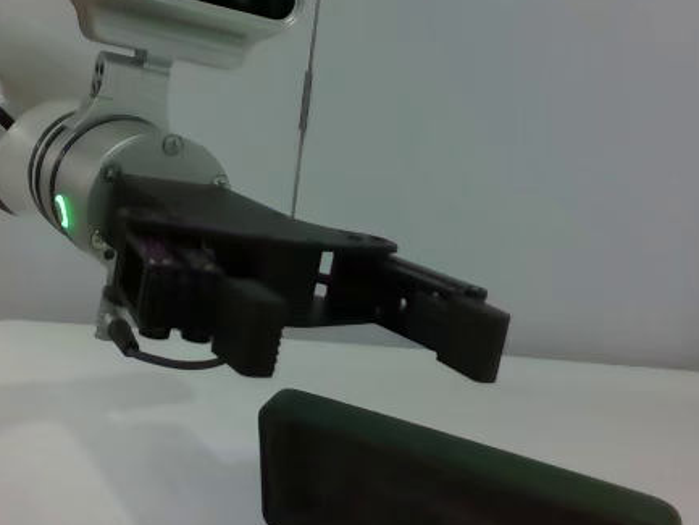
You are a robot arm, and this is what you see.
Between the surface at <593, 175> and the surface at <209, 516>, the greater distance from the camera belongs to the surface at <593, 175>.
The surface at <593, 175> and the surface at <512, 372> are sixteen centimetres apart.
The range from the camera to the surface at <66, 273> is seventy-one centimetres.
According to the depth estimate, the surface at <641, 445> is sixty-four centimetres from the camera.
